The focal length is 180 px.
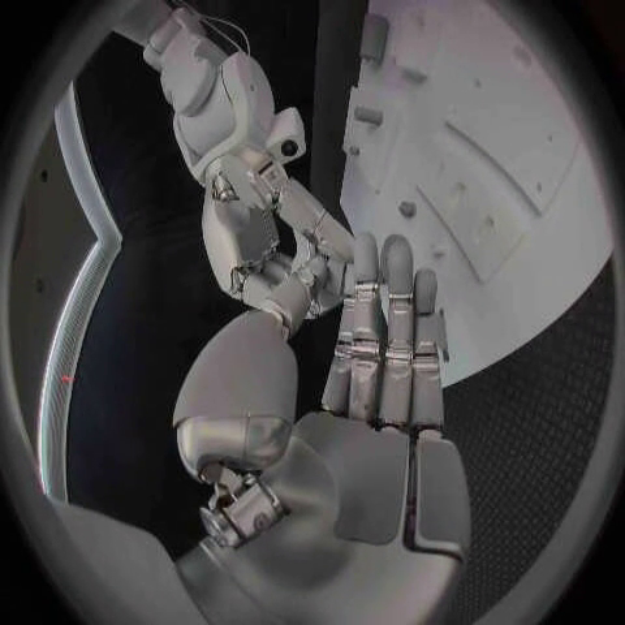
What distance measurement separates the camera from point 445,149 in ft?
0.346
